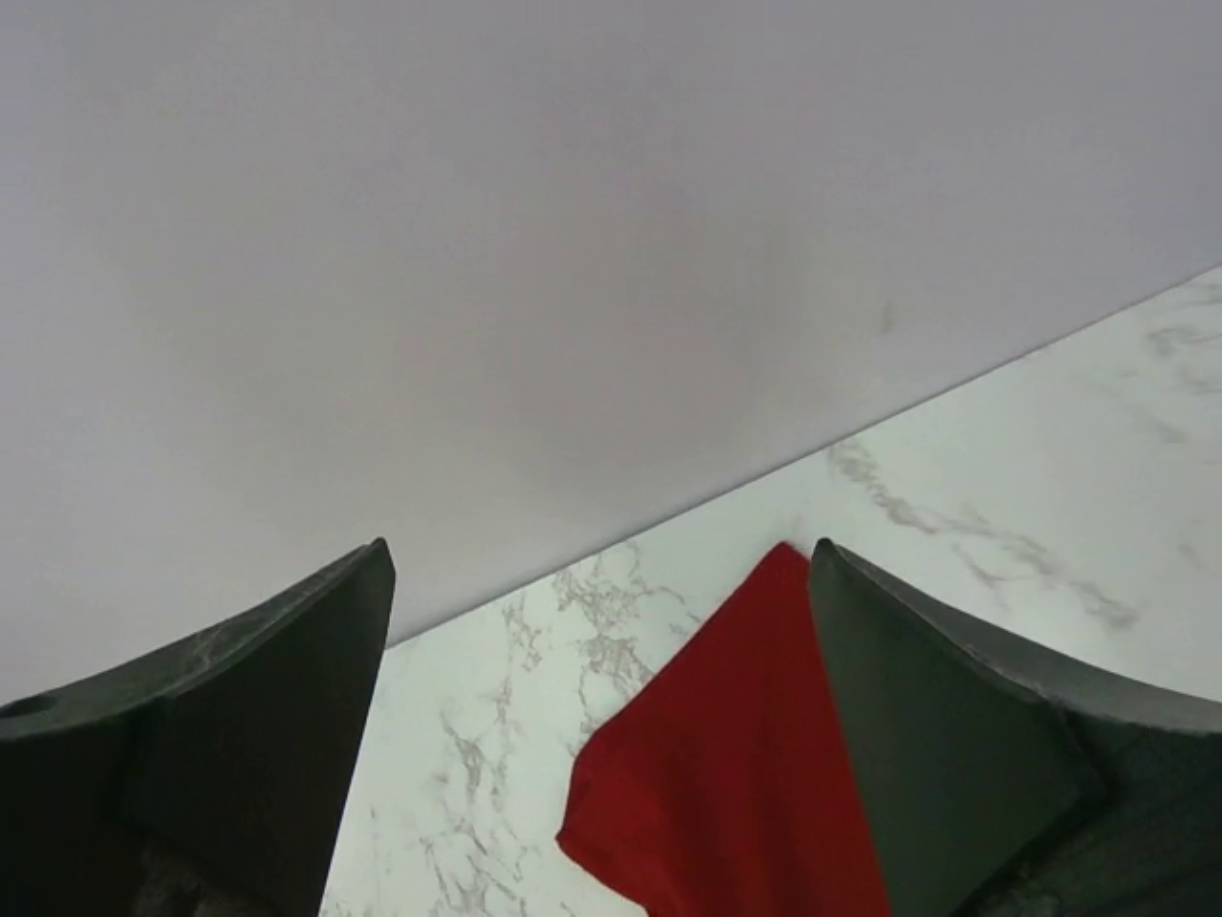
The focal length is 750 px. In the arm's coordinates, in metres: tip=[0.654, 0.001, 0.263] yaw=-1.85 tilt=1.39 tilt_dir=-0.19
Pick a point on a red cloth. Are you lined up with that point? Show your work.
Red cloth: pixel (715, 803)
Going straight down, the gripper lands at: (816, 733)
Error right in the image ≈ -0.050 m
Error up in the image ≈ -0.027 m
Image right, in the arm's axes = (cos(yaw), sin(yaw)) = (cos(-1.85), sin(-1.85)) = (-0.276, -0.961)
Image up, in the arm's axes = (-sin(yaw), cos(yaw)) = (0.961, -0.276)
Move = error right * image right + error up * image up = -0.050 * (-0.276, -0.961) + (-0.027) * (0.961, -0.276) = (-0.012, 0.056) m
New position = tip + move = (0.654, 0.001) + (-0.012, 0.056) = (0.642, 0.057) m
Length of the move = sqrt((-0.012)^2 + 0.056^2) = 0.057 m
Lined up (within 0.02 m)? 0.057 >= 0.02, so no
